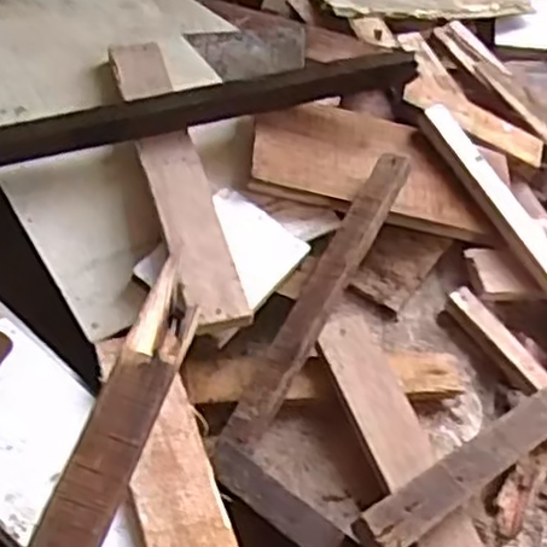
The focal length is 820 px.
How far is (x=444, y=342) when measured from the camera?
2.650 ft

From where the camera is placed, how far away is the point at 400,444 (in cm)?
68.8

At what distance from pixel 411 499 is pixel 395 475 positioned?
5.1 centimetres

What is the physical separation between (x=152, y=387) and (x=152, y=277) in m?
0.265

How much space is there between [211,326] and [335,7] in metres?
0.536

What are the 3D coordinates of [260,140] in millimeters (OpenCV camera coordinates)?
(-13, -127, 787)

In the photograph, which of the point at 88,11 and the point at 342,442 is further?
the point at 88,11

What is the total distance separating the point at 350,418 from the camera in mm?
701

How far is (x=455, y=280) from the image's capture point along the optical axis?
2.731 feet

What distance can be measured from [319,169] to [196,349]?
0.215 meters

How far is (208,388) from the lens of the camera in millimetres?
712

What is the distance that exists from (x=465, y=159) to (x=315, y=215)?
0.597ft

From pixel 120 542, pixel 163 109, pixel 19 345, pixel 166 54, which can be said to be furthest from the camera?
pixel 166 54

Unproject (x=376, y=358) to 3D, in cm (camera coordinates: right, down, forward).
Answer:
(8.9, 7.4, 72.0)

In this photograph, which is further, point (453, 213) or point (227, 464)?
point (453, 213)

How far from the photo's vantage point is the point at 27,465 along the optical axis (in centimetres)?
60.9

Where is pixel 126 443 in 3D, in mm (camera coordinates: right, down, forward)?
(-78, 90, 429)

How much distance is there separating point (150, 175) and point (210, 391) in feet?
0.676

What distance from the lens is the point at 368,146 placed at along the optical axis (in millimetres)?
857

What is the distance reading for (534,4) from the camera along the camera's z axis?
3.713 ft

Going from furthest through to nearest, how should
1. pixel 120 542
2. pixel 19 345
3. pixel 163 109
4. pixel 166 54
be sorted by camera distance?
1. pixel 166 54
2. pixel 163 109
3. pixel 19 345
4. pixel 120 542

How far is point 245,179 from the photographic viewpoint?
2.571 feet
